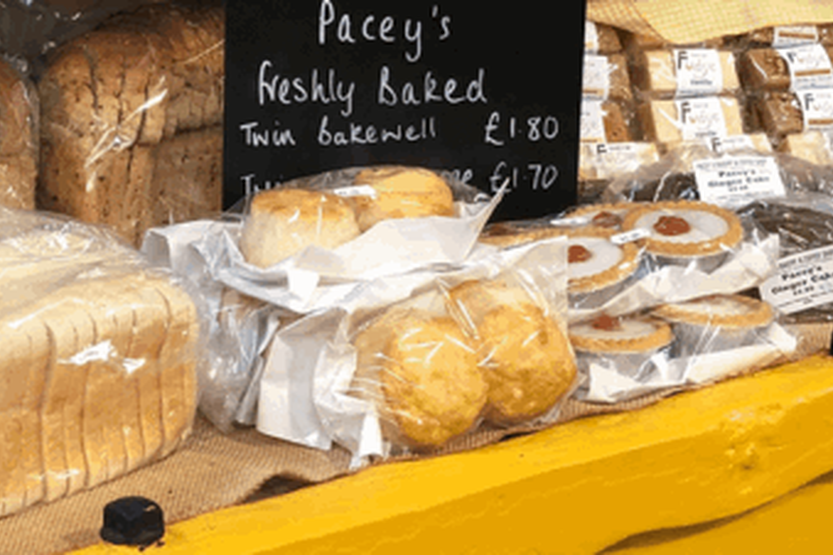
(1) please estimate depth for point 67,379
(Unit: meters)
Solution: About 1.224 m.
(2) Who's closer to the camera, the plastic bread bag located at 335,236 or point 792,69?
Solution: The plastic bread bag located at 335,236.
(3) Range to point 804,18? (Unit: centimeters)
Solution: About 194.3 cm.
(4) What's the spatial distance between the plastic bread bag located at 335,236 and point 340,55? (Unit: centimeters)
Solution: About 19.4 cm.
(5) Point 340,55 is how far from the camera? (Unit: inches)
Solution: About 61.7 in.
